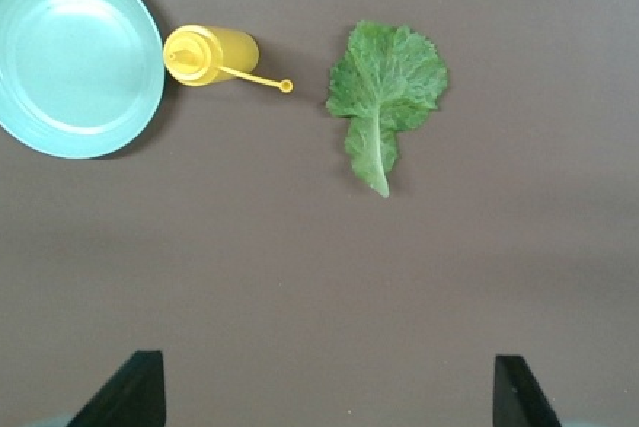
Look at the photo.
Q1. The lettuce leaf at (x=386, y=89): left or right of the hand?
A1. right

